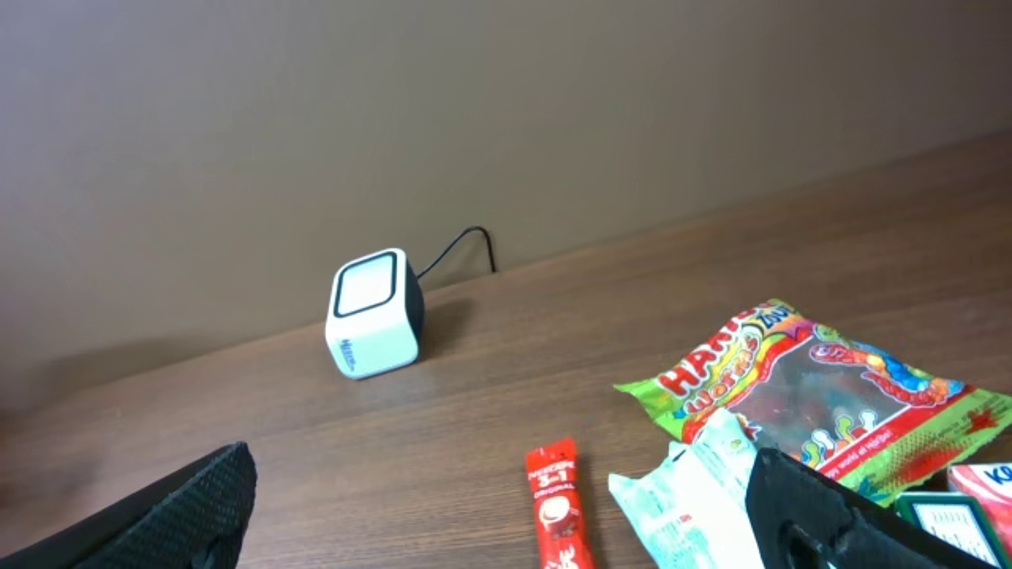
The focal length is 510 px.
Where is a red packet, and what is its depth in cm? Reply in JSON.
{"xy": [554, 459], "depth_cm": 32.6}
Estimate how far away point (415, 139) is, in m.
0.583
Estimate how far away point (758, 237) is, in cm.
50.5
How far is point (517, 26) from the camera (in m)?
0.516
